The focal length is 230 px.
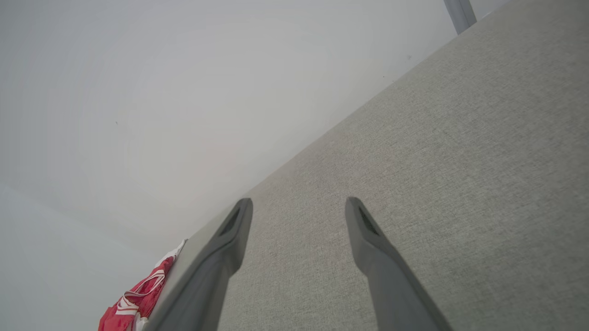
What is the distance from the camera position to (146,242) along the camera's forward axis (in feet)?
2.964

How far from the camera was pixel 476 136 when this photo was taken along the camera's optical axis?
0.203 meters

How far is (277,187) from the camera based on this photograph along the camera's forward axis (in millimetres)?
410

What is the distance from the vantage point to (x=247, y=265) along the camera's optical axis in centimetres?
32.2

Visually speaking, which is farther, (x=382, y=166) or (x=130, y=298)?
(x=130, y=298)

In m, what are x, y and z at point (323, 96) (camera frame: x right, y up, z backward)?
(0.074, 0.170, -0.571)

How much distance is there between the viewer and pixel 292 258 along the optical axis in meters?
0.268

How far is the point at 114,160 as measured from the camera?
2.221ft

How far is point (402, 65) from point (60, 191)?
1112mm

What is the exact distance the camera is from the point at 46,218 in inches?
31.59

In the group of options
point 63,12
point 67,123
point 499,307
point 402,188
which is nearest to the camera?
point 499,307

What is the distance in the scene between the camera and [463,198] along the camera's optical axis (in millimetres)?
178

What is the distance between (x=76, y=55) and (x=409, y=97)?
72.7cm

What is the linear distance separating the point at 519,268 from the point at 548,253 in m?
0.018

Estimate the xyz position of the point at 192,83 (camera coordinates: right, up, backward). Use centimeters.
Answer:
(-24.7, 19.9, -55.6)

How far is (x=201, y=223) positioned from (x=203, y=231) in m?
0.248

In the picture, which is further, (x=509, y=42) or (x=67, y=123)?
(x=67, y=123)

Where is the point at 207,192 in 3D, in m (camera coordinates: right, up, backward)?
(-0.281, -0.089, -0.748)

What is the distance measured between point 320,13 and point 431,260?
498mm

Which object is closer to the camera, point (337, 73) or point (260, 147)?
point (337, 73)

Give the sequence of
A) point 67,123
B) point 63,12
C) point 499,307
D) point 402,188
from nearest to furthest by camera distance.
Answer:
point 499,307 → point 402,188 → point 63,12 → point 67,123

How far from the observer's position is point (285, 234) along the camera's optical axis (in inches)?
11.97

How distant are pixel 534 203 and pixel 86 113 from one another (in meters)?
0.863
